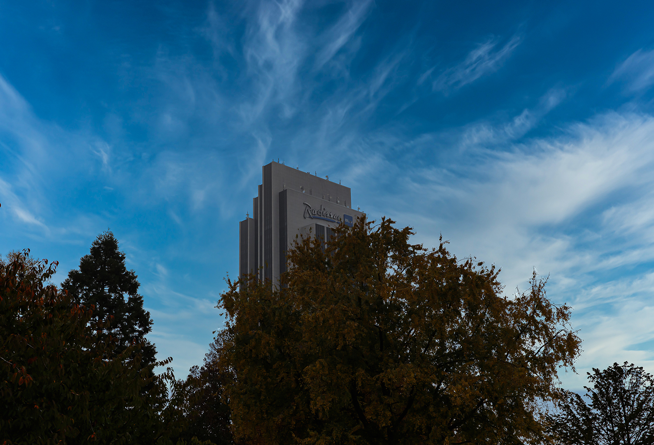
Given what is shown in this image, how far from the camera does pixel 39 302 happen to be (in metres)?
9.39

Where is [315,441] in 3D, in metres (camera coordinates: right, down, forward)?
(-0.39, 7.50, 16.45)

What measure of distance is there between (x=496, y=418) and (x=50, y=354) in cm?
1477

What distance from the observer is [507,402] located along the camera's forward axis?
17.5m

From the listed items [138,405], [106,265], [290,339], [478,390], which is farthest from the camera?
[106,265]

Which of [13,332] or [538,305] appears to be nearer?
[13,332]

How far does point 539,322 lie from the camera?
742 inches

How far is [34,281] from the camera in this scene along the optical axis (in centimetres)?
1041

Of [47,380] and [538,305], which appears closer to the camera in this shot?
[47,380]

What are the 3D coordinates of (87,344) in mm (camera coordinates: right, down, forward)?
(-5094, 2586, 10211)

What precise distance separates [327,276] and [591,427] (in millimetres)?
18854

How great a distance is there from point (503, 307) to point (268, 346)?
9283 mm

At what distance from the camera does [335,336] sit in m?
17.2

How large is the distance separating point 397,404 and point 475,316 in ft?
15.1

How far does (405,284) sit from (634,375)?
19.2 metres

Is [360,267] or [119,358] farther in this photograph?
[360,267]

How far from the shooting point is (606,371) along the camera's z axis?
29.0 m

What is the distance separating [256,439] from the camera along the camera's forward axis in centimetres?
2666

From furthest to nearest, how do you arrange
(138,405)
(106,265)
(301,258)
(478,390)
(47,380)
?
(106,265), (301,258), (478,390), (138,405), (47,380)

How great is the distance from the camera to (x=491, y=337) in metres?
18.2

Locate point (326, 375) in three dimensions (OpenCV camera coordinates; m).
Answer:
(-0.01, 5.32, 16.72)

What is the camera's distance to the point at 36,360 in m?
7.79

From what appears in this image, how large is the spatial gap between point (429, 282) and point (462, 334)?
2.29 metres
